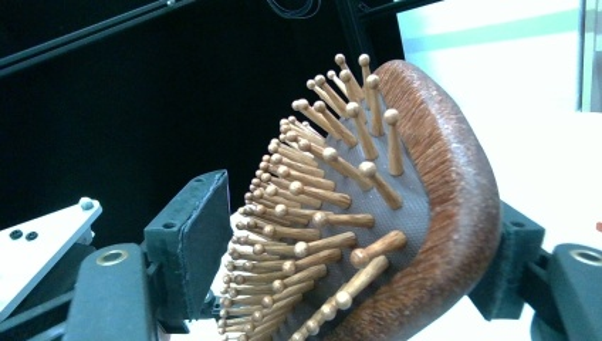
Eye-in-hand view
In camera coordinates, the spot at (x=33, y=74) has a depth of 92.5 centimetres.
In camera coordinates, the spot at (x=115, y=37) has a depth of 100.9 centimetres.
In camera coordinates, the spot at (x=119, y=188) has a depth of 113.7 centimetres.
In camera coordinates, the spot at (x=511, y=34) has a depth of 119.0 centimetres.
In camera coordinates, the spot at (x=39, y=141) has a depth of 98.1 centimetres.
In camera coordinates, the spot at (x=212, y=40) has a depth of 119.0 centimetres.
